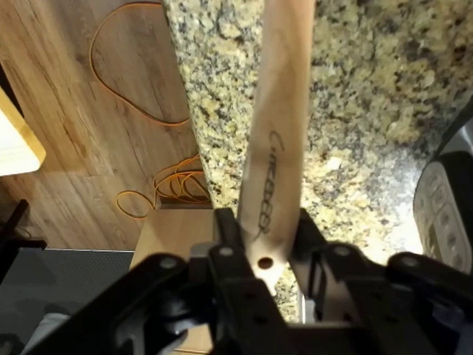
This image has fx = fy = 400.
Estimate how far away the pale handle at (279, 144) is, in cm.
14.3
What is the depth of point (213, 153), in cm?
41.7
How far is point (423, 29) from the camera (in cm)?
28.9
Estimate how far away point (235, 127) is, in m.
0.386
